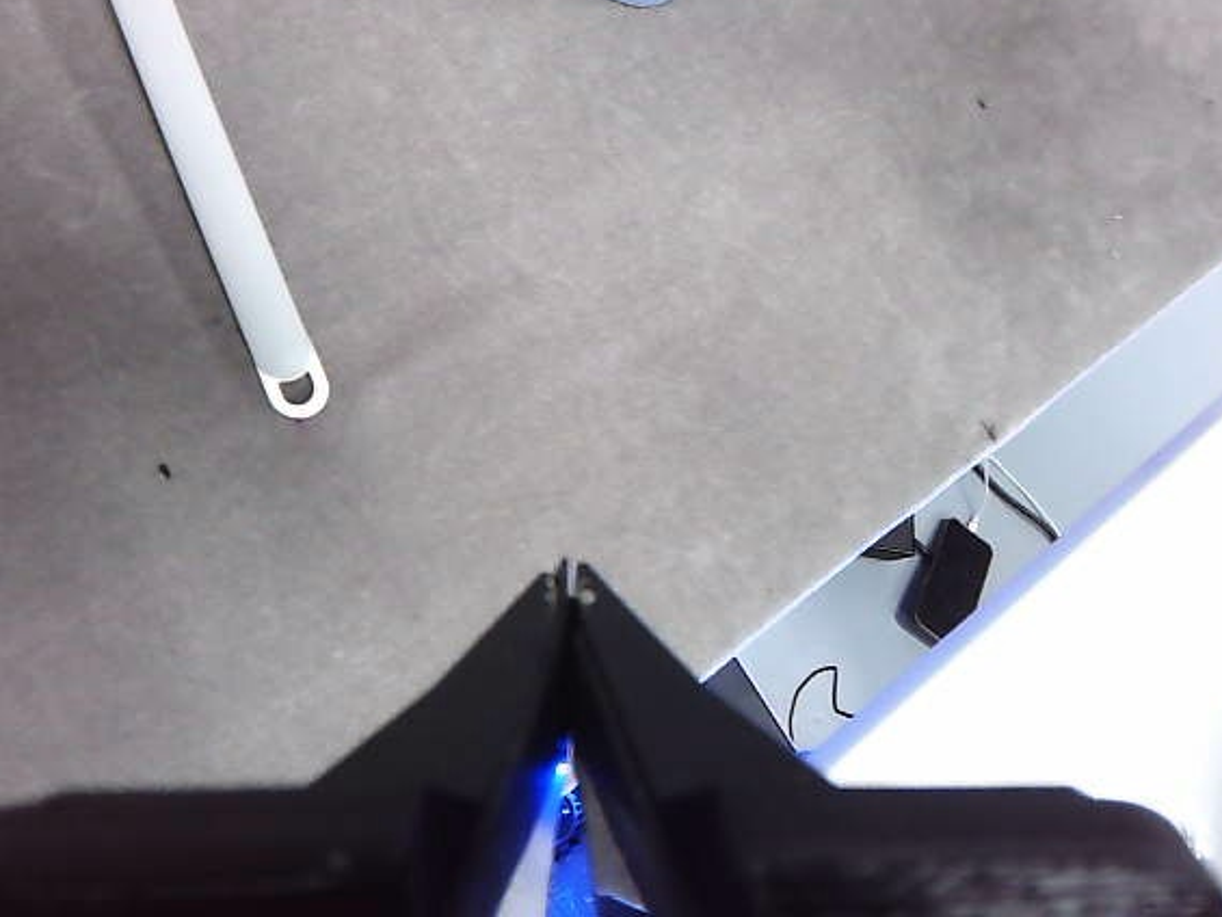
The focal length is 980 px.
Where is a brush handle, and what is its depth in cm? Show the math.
Location: (174, 83)
Edges: (184, 189), (238, 168)
Apparent size = sqrt((238 - 184)^2 + (189 - 168)^2) = 58 px
Physical size ≈ 1.8 cm
Distance from the camera = focal length * physical size / apparent size = 980 * 1.8 / 58 = 30.4 cm
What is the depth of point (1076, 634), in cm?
40.1
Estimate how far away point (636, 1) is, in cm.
41.3
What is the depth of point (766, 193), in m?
0.41
